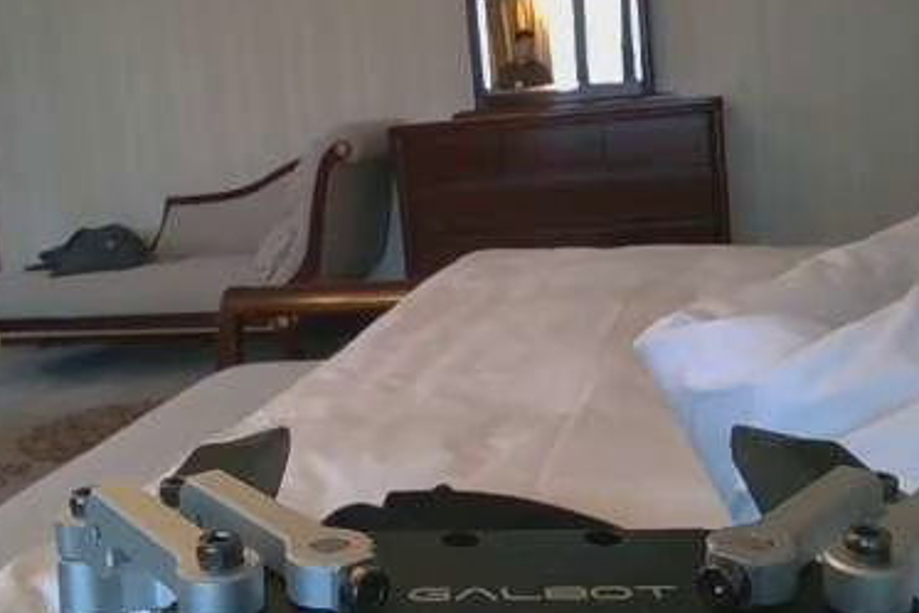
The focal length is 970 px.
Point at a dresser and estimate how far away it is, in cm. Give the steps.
Pixel: (612, 173)
Edges: (403, 201), (723, 162)
Size in pixels = sqrt((723 - 403)^2 + (201 - 162)^2) = 322 px
Actual size ≈ 107.8 cm
Depth = focal length * actual size / size in pixels = 970 * 107.8 / 322 = 324.7 cm
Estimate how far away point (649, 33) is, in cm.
348.3
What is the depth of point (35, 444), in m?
2.891
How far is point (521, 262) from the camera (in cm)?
175.3
